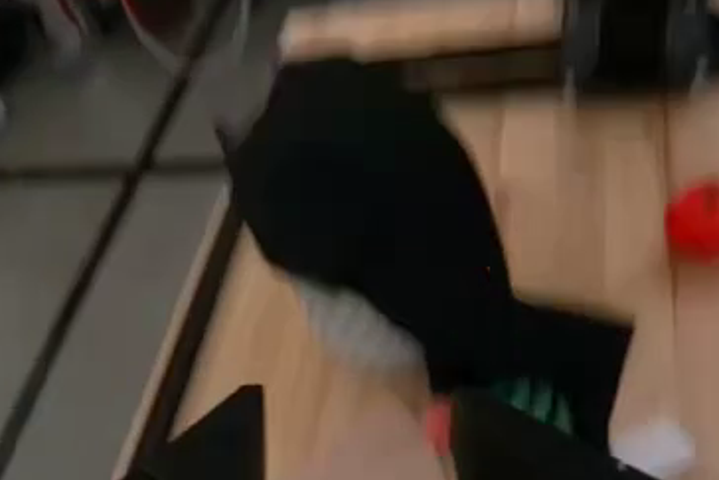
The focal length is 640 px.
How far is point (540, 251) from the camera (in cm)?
54.8
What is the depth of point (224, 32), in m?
2.590
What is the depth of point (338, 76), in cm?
40.7
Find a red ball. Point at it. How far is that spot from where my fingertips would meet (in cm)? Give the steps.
Where the fingertips would meet: at (364, 424), depth ≈ 11.0 cm
Red ball: at (712, 218), depth ≈ 45.7 cm
Forward = object depth - fingertip depth = 45.7 - 11.0 = 34.7 cm
Right of the fingertips ≈ 28.3 cm
Down from the fingertips ≈ -8.7 cm
Straight-line distance = √(forward² + right² + down²) = √(34.7² + 28.3² + (-8.7)²) = 45.6 cm
